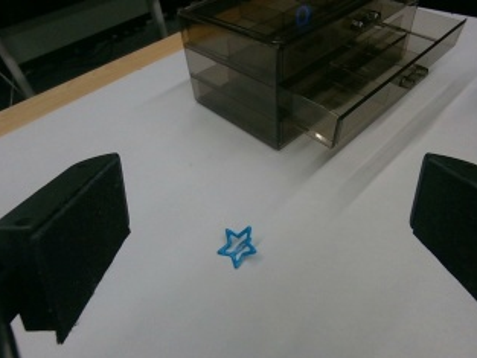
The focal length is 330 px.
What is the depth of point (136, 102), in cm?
40.5
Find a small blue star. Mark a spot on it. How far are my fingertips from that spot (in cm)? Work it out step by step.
Where the fingertips would meet: pixel (276, 188), depth ~ 11.2 cm
Small blue star: pixel (238, 246), depth ~ 25.5 cm
Forward = object depth - fingertip depth = 25.5 - 11.2 = 14.3 cm
Right of the fingertips ~ -1.6 cm
Down from the fingertips ~ 4.6 cm
Total distance = sqrt(forward**2 + right**2 + down**2) = sqrt(14.3**2 + (-1.6)**2 + 4.6**2) = 15.1 cm
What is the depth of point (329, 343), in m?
0.202
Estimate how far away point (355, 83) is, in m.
0.353
